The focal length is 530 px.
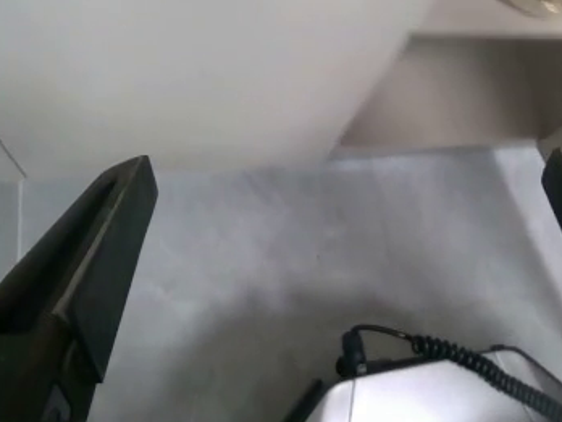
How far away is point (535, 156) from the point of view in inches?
38.37

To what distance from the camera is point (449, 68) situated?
0.820m

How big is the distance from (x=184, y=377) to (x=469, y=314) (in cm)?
46.6

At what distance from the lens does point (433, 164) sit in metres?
0.929

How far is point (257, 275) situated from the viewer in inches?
32.09

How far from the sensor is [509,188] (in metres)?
0.947

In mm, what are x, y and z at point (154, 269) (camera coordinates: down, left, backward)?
(83, 182, -783)

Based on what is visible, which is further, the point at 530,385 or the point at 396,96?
the point at 396,96

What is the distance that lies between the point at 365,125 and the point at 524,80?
0.306 m

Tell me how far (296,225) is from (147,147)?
304mm

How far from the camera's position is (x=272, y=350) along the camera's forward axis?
790 millimetres

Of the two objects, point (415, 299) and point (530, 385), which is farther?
point (415, 299)

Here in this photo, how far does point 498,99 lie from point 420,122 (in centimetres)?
15.2

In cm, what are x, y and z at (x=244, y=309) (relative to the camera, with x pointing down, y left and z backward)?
(14.6, 5.2, -79.8)

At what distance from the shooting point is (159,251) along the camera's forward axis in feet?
2.604

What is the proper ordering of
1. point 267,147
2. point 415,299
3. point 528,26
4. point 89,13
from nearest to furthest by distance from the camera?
point 89,13 → point 528,26 → point 267,147 → point 415,299

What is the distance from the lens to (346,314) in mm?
825

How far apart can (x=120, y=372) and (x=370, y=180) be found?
1.601ft

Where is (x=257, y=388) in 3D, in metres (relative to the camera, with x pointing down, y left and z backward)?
(0.255, 0.032, -0.771)

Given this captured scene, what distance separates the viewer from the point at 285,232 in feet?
2.766

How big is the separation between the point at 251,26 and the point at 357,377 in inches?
14.54

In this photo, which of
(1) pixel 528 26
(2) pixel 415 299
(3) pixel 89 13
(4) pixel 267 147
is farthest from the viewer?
(2) pixel 415 299

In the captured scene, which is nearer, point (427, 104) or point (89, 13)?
point (89, 13)
